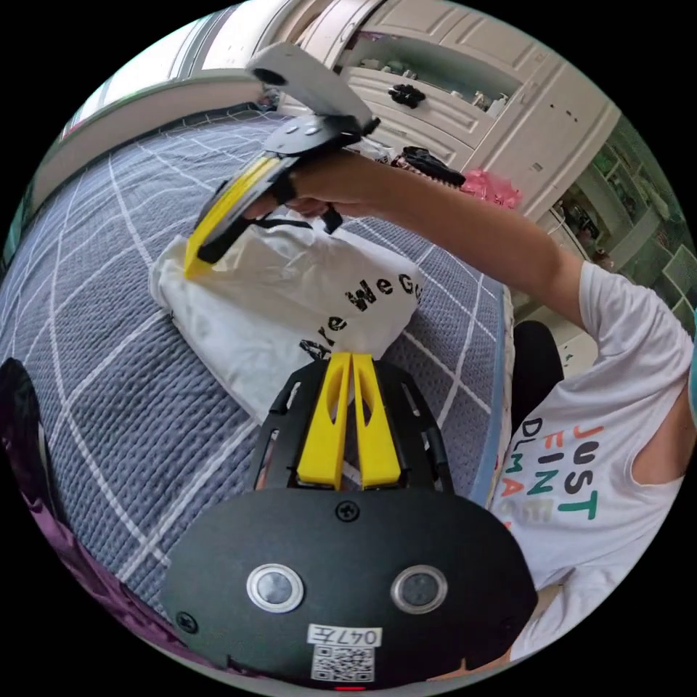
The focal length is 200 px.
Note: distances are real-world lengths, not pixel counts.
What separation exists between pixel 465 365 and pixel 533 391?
269mm

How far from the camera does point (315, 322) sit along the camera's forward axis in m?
0.20

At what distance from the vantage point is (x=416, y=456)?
0.07 meters

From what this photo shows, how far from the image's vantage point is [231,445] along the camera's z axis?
141 millimetres

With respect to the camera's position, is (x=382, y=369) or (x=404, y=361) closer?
(x=382, y=369)

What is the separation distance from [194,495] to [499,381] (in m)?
0.46

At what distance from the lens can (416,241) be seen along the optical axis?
0.43 m

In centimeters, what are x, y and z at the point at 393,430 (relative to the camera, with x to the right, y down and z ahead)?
(1.6, 3.0, 7.6)

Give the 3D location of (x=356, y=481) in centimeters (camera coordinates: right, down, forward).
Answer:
(0.3, 10.7, 15.3)

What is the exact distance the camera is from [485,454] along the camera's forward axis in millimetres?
224

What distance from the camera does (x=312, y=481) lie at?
61 mm

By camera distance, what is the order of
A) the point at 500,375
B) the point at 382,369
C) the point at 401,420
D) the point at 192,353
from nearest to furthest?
the point at 401,420 < the point at 382,369 < the point at 192,353 < the point at 500,375

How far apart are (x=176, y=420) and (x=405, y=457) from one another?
182 millimetres

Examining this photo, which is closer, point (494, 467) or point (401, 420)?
point (401, 420)

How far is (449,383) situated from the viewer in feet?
0.86

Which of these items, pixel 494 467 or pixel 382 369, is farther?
pixel 494 467

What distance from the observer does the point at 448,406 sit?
245 mm

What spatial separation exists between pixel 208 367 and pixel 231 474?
0.317 ft

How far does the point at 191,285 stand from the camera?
0.17m

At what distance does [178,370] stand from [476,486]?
353 mm

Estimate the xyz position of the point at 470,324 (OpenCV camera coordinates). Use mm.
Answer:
(234, -59, 361)

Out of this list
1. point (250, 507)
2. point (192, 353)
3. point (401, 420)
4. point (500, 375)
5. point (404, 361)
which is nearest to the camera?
point (250, 507)

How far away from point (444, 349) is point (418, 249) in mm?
260
